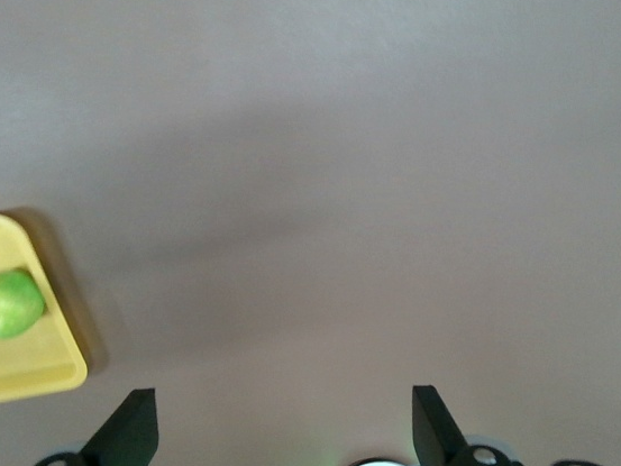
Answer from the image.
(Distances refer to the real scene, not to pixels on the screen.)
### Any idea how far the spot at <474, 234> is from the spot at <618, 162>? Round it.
Around 8 in

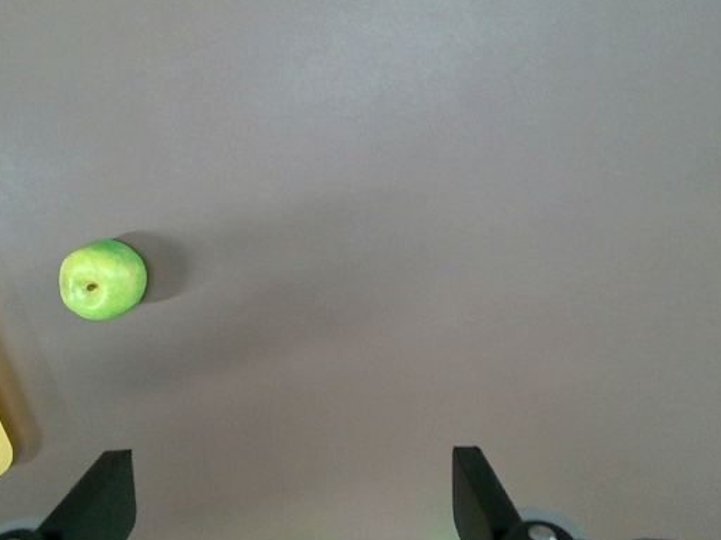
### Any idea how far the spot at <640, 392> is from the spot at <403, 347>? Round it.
Around 11 in

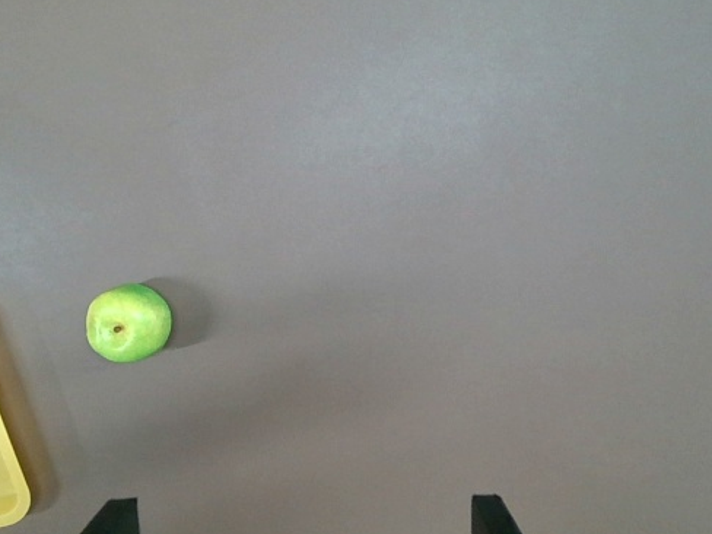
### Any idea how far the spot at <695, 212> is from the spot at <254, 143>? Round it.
Around 19 in

